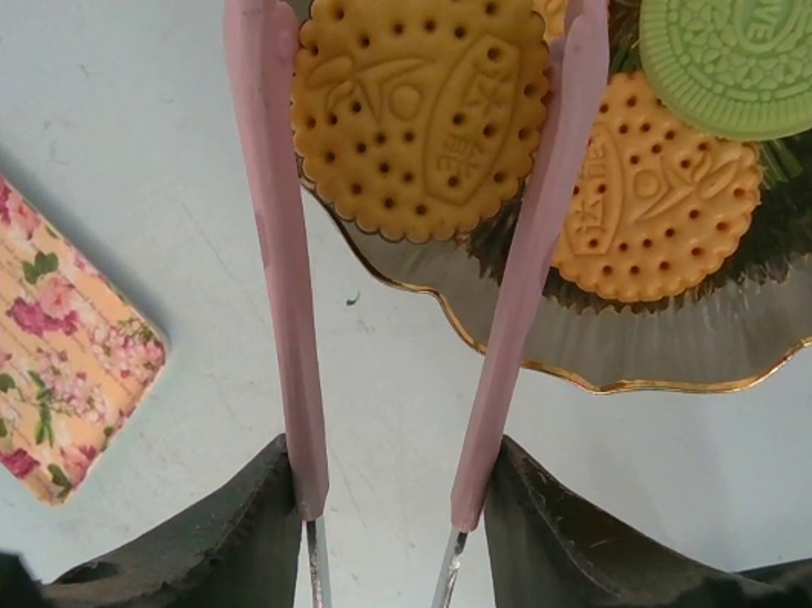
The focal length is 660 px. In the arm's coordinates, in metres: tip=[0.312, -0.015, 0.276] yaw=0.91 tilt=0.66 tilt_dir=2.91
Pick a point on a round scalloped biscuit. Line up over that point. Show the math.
Round scalloped biscuit: pixel (668, 184)
Going straight down, the gripper lands at: (538, 272)
Offset right in the picture ≈ 0.054 m
Offset up in the picture ≈ 0.057 m
Picture right, in the arm's axes = (cos(yaw), sin(yaw)) = (cos(0.91), sin(0.91)) = (0.614, 0.790)
Picture up, in the arm's axes = (-sin(yaw), cos(yaw)) = (-0.790, 0.614)
Move = offset right * picture right + offset up * picture up = 0.054 * (0.614, 0.790) + 0.057 * (-0.790, 0.614) = (-0.012, 0.078) m
New position = tip + move = (0.312, -0.015) + (-0.012, 0.078) = (0.300, 0.063) m
Distance to move = sqrt((-0.012)^2 + 0.078^2) = 0.079 m
Lined up before the move (within 0.02 m)? 0.079 >= 0.02, so no
